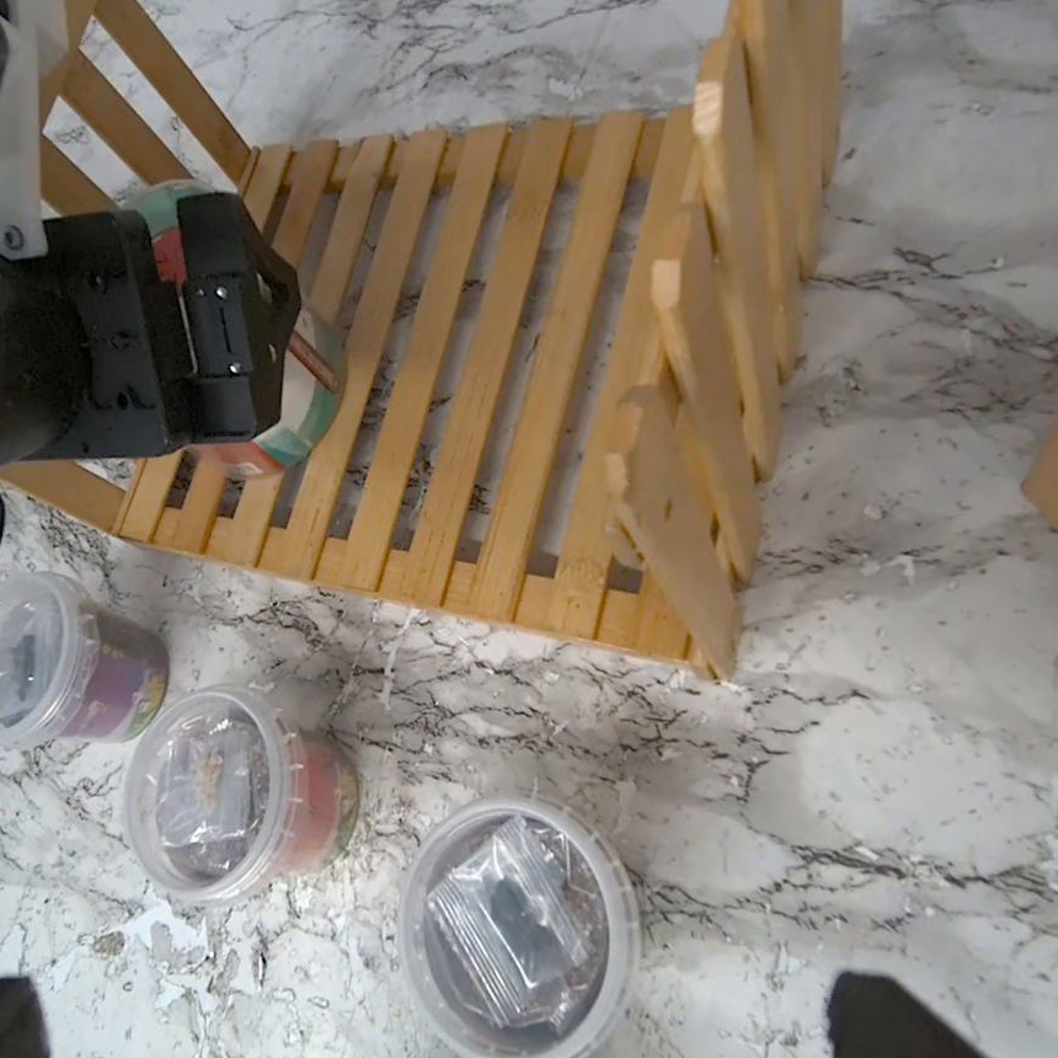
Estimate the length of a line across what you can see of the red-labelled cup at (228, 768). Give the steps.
True size ≈ 6.7 cm
Opposite edges: (199, 690), (270, 879)
Apparent size = sqrt((270 - 199)^2 + (879 - 690)^2) = 202 px
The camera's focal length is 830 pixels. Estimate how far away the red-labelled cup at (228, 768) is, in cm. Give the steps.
Depth = focal length * true size / apparent size = 830 * 6.7 / 202 = 27.5 cm
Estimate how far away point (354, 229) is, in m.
0.40
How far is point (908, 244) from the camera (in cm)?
30.5
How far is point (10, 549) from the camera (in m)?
0.46
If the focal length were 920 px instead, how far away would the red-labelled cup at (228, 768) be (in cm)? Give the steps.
Depth = focal length * true size / apparent size = 920 * 6.7 / 202 = 30.5 cm
